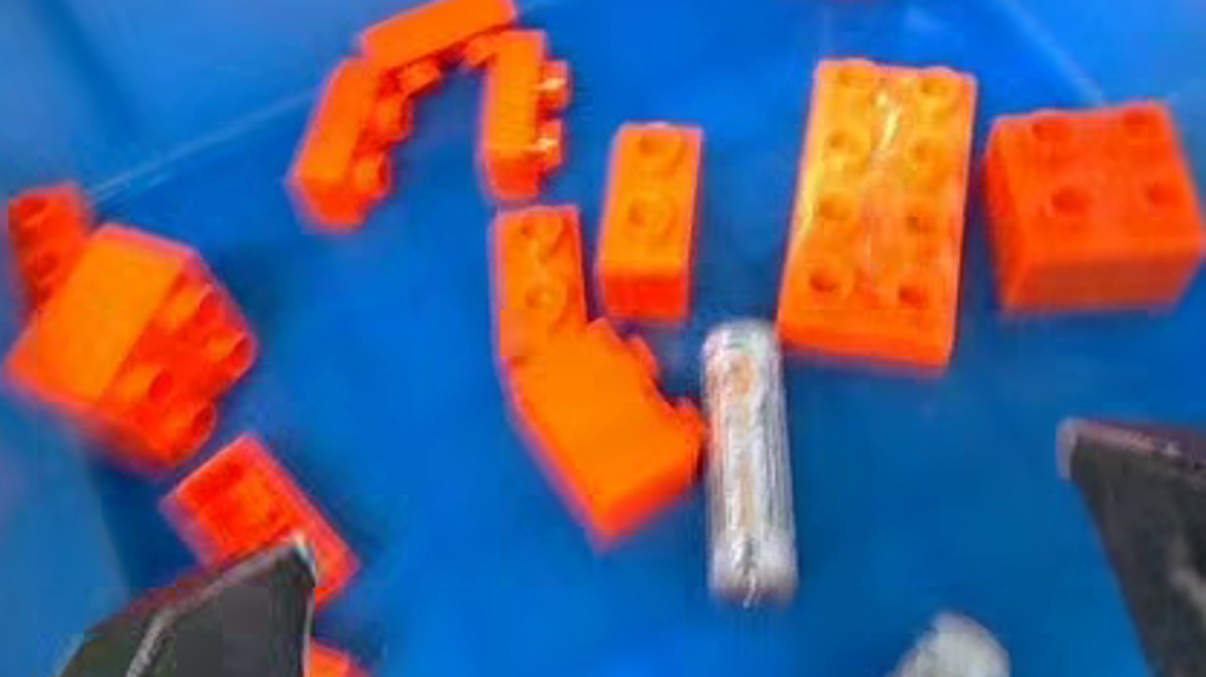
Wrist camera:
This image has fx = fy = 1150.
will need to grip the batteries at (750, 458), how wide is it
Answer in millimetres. 14 millimetres
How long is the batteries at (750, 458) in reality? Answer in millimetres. 50 millimetres
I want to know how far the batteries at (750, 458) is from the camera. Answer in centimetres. 19.2 centimetres
